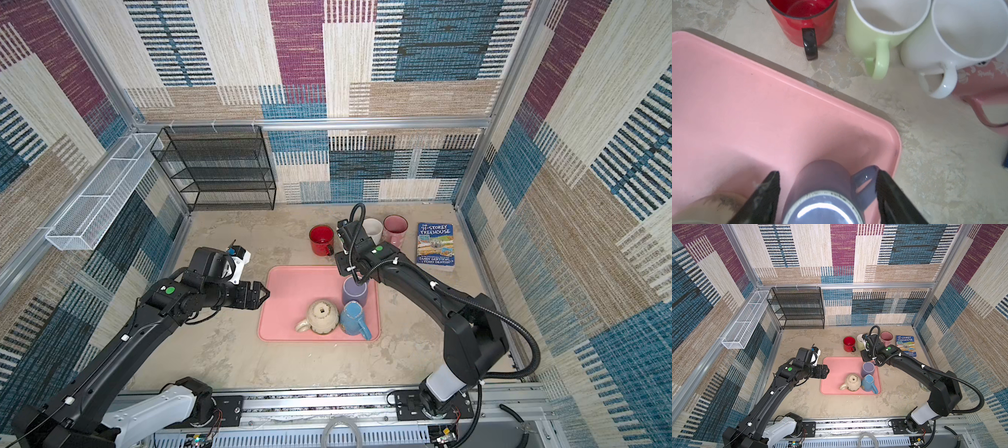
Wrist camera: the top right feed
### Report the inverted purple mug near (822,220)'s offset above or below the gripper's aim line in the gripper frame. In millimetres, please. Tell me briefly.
Should be 75 millimeters down.

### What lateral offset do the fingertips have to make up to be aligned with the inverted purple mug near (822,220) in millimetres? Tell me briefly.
Should be 4 millimeters left.

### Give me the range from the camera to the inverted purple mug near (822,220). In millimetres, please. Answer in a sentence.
Its depth is about 146 millimeters.

